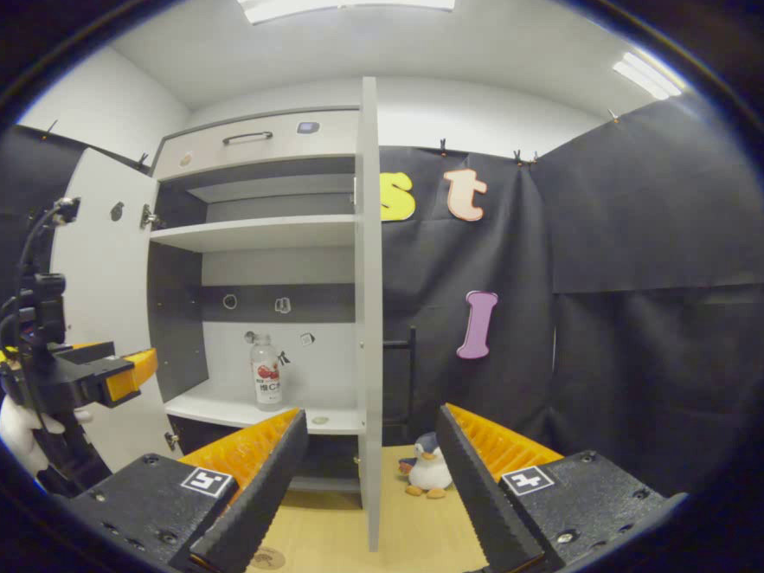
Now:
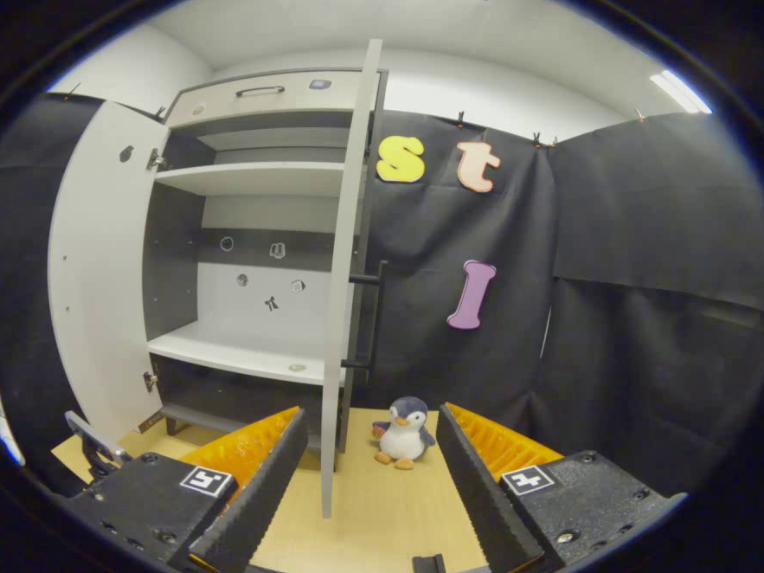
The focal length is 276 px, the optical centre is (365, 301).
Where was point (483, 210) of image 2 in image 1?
[477, 239]
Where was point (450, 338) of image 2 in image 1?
[462, 368]
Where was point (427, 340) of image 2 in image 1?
[441, 374]
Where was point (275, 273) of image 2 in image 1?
[283, 327]
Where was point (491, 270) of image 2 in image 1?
[493, 297]
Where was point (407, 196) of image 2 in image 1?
[401, 234]
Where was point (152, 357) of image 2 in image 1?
[171, 418]
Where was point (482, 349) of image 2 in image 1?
[495, 374]
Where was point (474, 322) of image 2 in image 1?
[483, 350]
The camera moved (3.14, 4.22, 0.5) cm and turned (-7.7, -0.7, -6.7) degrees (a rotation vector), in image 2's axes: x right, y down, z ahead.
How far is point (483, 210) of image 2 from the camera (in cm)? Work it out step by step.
Same point in image 1: (477, 239)
Lens distortion: too large to triangulate
Depth by eye ≈ 93.5 cm
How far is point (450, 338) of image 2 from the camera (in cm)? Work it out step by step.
Same point in image 1: (462, 368)
Lens distortion: too large to triangulate
Depth by eye ≈ 101.9 cm
